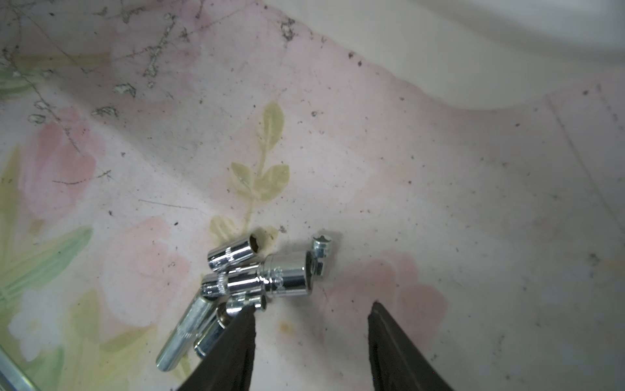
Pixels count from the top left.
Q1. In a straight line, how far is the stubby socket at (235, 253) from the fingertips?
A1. 4.8 cm

